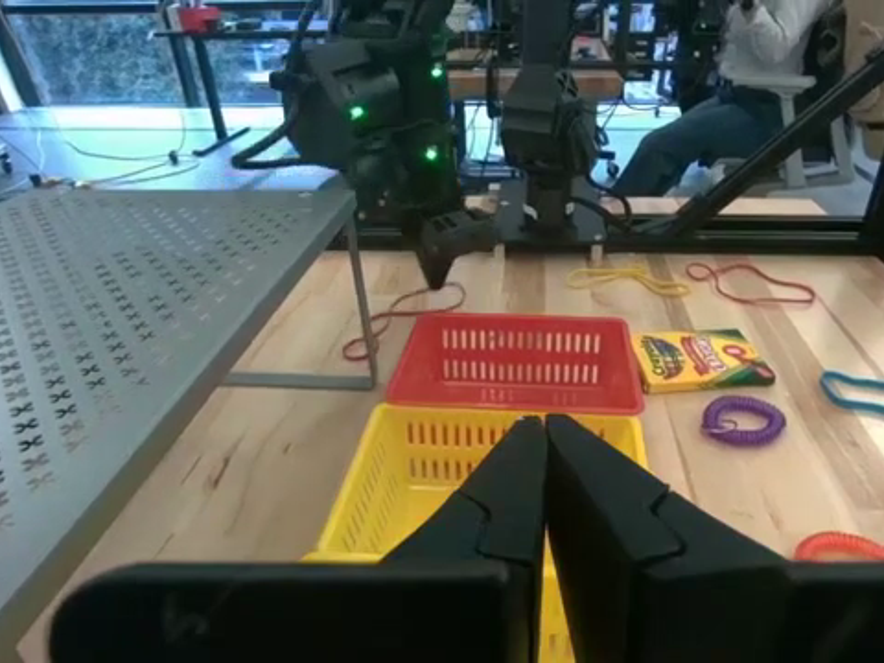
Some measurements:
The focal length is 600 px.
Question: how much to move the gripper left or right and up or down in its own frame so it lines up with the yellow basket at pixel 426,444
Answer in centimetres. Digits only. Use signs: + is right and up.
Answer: [-5.2, -12.8]

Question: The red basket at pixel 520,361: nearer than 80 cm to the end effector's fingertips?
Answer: yes

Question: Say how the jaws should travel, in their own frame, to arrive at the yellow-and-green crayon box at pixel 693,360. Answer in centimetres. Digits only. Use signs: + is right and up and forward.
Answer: [+14.5, -12.1, +33.8]

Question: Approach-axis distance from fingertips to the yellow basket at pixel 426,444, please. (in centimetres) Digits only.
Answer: 21.9

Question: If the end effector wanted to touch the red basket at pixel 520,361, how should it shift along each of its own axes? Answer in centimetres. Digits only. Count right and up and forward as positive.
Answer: [+0.9, -11.6, +32.2]

